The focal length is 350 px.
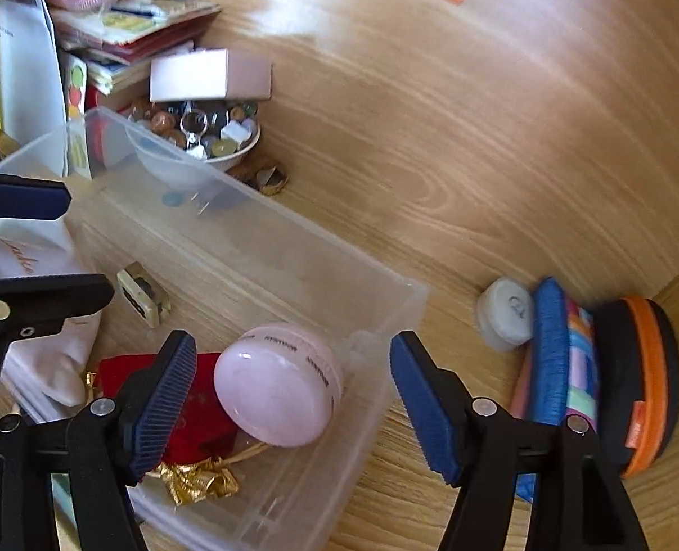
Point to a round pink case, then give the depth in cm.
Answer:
[277, 384], 14.9 cm

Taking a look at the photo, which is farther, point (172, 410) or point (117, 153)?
point (117, 153)

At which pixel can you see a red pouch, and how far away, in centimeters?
[196,418], 15.4 centimeters

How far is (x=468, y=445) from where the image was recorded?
6.9 centimetres

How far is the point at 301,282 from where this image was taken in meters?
0.221

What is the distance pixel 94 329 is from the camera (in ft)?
0.521

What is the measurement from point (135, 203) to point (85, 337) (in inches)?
5.14

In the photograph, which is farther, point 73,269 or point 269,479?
point 269,479

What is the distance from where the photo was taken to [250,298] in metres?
0.232

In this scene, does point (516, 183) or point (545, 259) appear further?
point (545, 259)

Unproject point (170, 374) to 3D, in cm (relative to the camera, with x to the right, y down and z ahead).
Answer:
(-4.7, 2.9, 8.8)

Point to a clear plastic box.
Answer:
[387, 305]

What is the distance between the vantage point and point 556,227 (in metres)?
0.260

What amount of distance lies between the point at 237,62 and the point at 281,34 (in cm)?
5.8

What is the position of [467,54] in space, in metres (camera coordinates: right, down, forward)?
(0.096, -0.151, 0.198)

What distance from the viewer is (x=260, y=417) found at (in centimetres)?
15.4

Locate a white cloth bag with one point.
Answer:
(16, 271)

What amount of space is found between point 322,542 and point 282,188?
28.1 centimetres

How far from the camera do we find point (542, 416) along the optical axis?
0.203m

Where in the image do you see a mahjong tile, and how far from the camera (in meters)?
[143, 295], 0.174 meters

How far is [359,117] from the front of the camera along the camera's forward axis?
10.16 inches

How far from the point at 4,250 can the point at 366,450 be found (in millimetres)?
182
